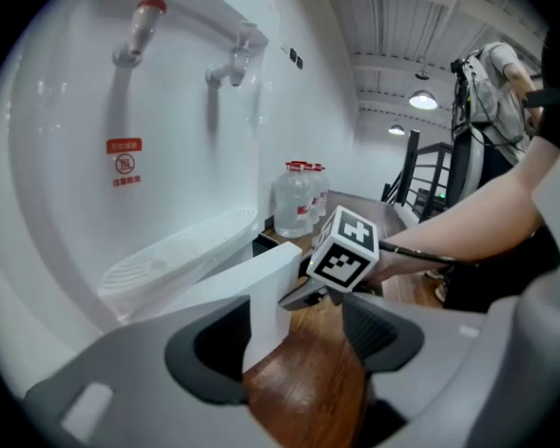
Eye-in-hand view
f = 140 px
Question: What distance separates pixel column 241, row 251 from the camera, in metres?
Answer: 0.312 metres.

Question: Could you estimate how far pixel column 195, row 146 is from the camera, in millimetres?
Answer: 148 millimetres.

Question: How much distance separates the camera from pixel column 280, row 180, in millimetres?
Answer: 914 millimetres.

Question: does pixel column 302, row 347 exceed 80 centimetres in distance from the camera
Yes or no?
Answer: No.

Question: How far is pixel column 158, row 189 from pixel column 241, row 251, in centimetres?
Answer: 21.6 centimetres.

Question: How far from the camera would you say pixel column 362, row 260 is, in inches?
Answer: 5.5 inches.

